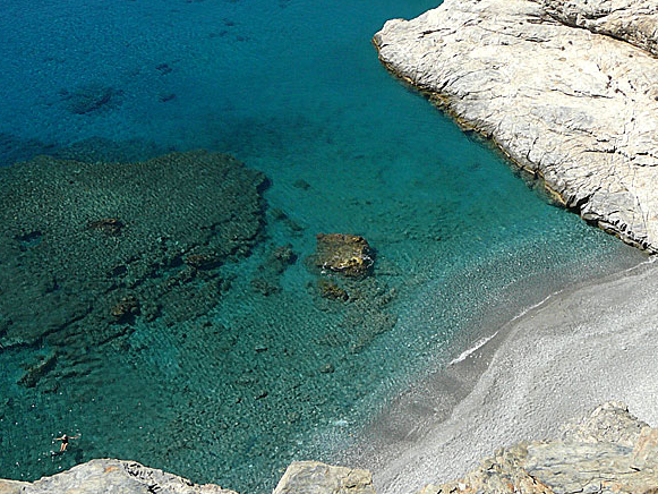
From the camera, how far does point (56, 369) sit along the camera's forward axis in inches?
1113

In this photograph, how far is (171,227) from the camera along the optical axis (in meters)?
34.6

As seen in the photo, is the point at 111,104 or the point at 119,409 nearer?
the point at 119,409

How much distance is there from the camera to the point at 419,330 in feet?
94.6

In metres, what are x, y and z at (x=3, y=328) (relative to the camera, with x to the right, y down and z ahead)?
(-13.64, 3.38, 29.86)

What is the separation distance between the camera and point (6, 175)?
127ft

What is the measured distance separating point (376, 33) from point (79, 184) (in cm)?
2416

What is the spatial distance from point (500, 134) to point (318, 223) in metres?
12.1

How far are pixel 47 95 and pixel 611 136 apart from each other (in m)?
35.1

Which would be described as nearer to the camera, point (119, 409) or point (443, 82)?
point (119, 409)

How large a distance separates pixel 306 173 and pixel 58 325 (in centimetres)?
1504

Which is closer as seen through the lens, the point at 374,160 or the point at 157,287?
the point at 157,287

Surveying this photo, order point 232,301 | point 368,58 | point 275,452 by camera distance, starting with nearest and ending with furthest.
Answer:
point 275,452 → point 232,301 → point 368,58

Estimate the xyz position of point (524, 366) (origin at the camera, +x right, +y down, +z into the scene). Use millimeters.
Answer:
(7632, 4644, 26656)

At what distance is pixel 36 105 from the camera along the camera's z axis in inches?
1762

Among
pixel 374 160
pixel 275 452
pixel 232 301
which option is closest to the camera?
pixel 275 452

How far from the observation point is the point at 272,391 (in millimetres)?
26827

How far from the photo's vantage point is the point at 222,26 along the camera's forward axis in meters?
53.1

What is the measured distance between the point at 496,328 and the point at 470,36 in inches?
875

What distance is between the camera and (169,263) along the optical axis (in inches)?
1287

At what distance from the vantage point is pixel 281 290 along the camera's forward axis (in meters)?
31.2

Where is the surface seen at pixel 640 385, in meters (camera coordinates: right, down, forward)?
(11.51, 5.12, 25.12)

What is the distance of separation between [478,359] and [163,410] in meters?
12.3
